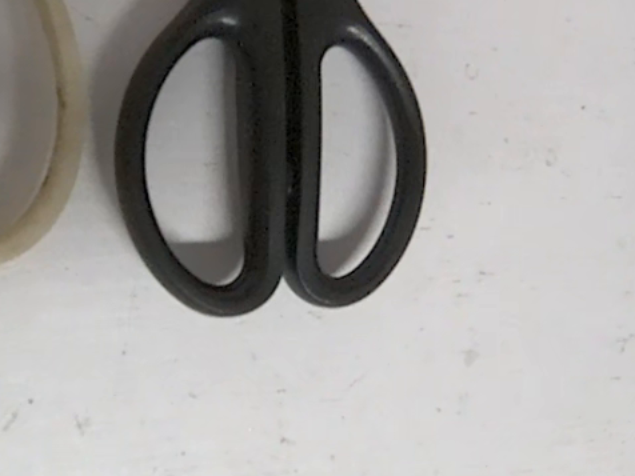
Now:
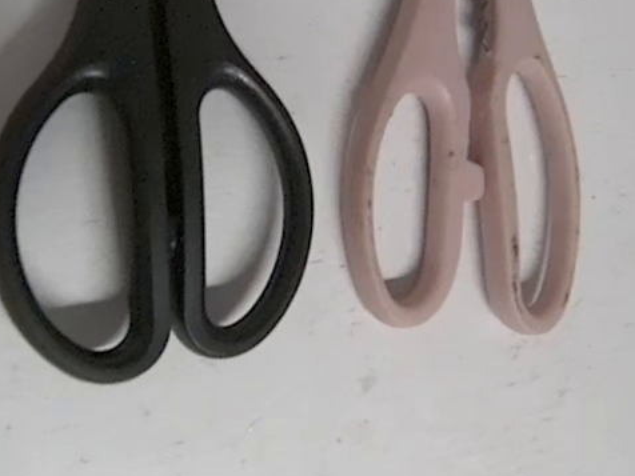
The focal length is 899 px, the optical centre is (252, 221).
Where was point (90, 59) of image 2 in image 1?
[221, 6]
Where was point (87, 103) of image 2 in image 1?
[217, 49]
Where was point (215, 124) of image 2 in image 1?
[335, 81]
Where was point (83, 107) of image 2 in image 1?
[213, 53]
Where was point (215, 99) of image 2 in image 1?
[336, 56]
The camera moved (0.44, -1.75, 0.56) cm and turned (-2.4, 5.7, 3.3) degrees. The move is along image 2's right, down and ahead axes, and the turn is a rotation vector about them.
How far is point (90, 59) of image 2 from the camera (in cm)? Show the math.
In image 1: (221, 6)
Lens distortion: small, but non-square pixels can throw off triangulation
Depth by eye ≈ 16.2 cm
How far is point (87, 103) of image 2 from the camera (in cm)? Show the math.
In image 1: (217, 49)
Lens distortion: small, but non-square pixels can throw off triangulation
Depth by eye ≈ 17.0 cm
